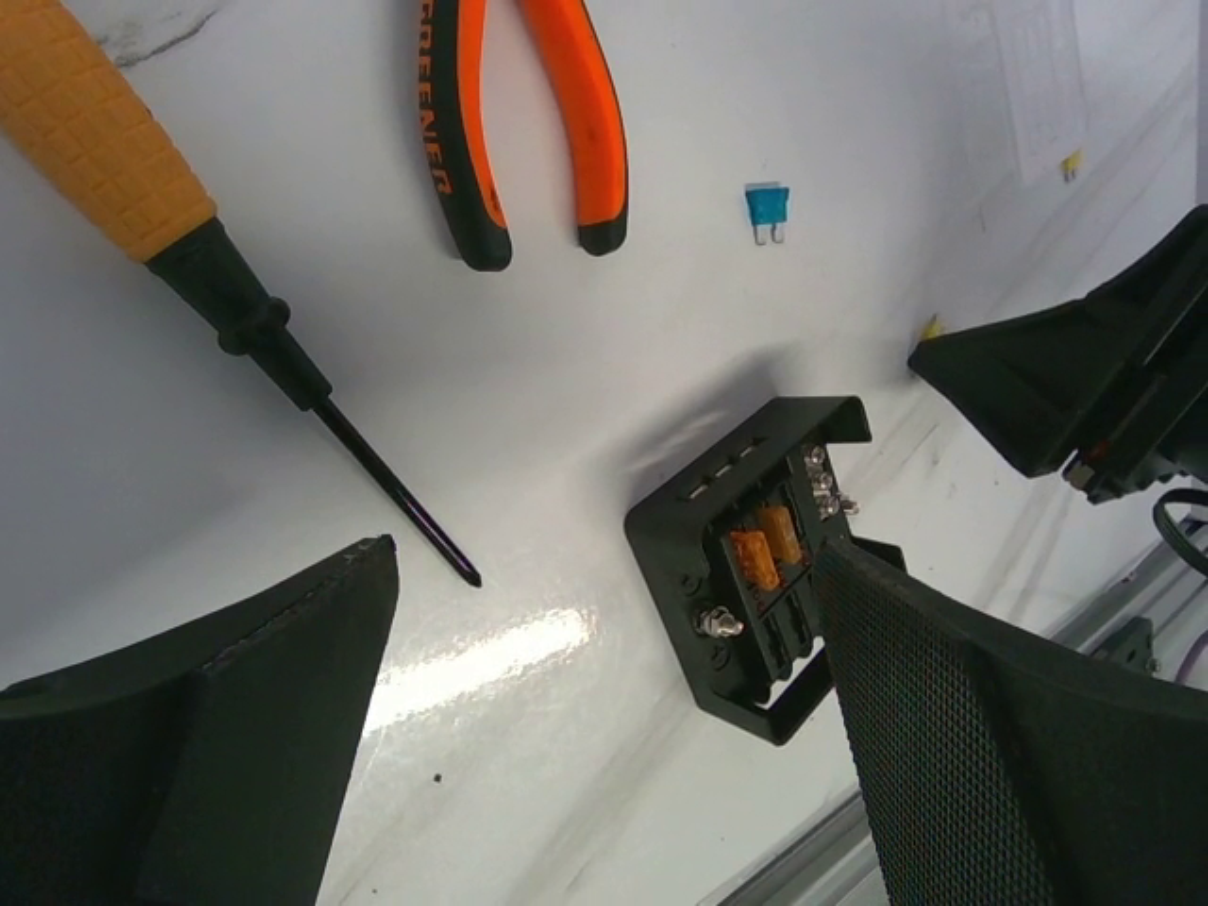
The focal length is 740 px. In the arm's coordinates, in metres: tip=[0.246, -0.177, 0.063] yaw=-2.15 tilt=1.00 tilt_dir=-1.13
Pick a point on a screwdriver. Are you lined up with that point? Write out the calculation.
Screwdriver: at (72, 114)
Going straight down, the gripper lands at: (446, 511)
Gap right in the picture ≈ -0.077 m
Gap up in the picture ≈ 0.078 m
Picture right, in the arm's axes = (cos(yaw), sin(yaw)) = (cos(-2.15), sin(-2.15)) = (-0.547, -0.837)
Picture up, in the arm's axes = (-sin(yaw), cos(yaw)) = (0.837, -0.547)
Move = gap right × picture right + gap up × picture up = -0.077 × (-0.547, -0.837) + 0.078 × (0.837, -0.547) = (0.107, 0.022) m
Goal = tip + move = (0.246, -0.177) + (0.107, 0.022) = (0.353, -0.155) m
Distance to move = √(0.107² + 0.022²) = 0.109 m
Lined up (within 0.02 m)? 0.109 ≥ 0.02, so no
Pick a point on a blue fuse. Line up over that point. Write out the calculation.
Blue fuse: at (765, 197)
Going straight down, the gripper lands at: (446, 511)
Gap right in the picture ≈ 0.121 m
Gap up in the picture ≈ 0.100 m
Picture right, in the arm's axes = (cos(yaw), sin(yaw)) = (cos(-2.15), sin(-2.15)) = (-0.547, -0.837)
Picture up, in the arm's axes = (-sin(yaw), cos(yaw)) = (0.837, -0.547)
Move = gap right × picture right + gap up × picture up = 0.121 × (-0.547, -0.837) + 0.100 × (0.837, -0.547) = (0.018, -0.156) m
Goal = tip + move = (0.246, -0.177) + (0.018, -0.156) = (0.264, -0.333) m
Distance to move = √(0.018² + (-0.156)²) = 0.157 m
Already lined up (within 0.02 m)? 0.157 ≥ 0.02, so no
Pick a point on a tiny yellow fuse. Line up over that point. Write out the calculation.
Tiny yellow fuse: at (757, 565)
Going straight down, the gripper lands at: (446, 511)
Gap right in the picture ≈ 0.086 m
Gap up in the picture ≈ -0.020 m
Picture right, in the arm's axes = (cos(yaw), sin(yaw)) = (cos(-2.15), sin(-2.15)) = (-0.547, -0.837)
Picture up, in the arm's axes = (-sin(yaw), cos(yaw)) = (0.837, -0.547)
Move = gap right × picture right + gap up × picture up = 0.086 × (-0.547, -0.837) + (-0.020) × (0.837, -0.547) = (-0.064, -0.061) m
Goal = tip + move = (0.246, -0.177) + (-0.064, -0.061) = (0.182, -0.238) m
Distance to move = √((-0.064)² + (-0.061)²) = 0.088 m
Already lined up (within 0.02 m)? 0.088 ≥ 0.02, so no
